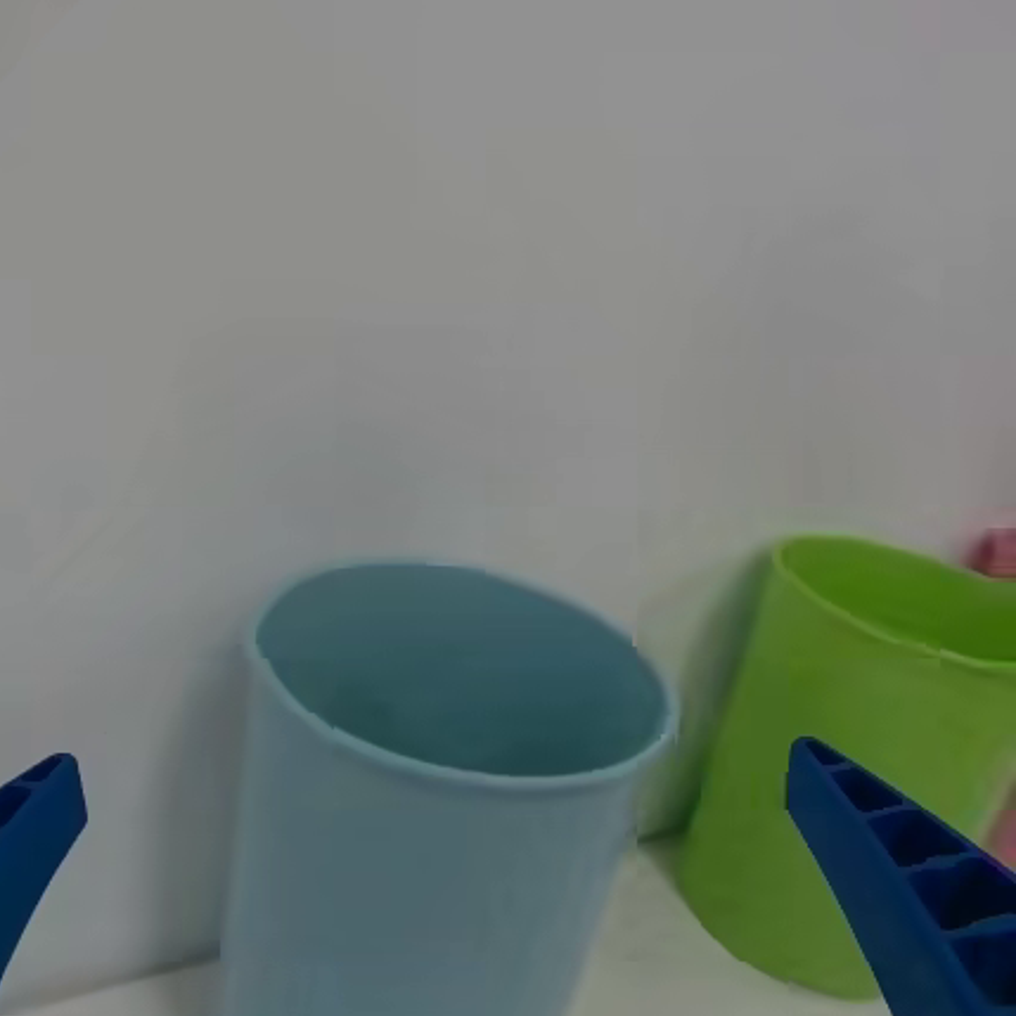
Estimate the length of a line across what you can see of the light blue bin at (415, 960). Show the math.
True span: about 14.5 cm
Opposite edges: (236, 830), (582, 965)
Apparent span = sqrt((582 - 236)^2 + (965 - 830)^2) = 371 px
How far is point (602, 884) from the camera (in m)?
0.345
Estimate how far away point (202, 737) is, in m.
0.429
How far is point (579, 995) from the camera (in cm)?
49.4
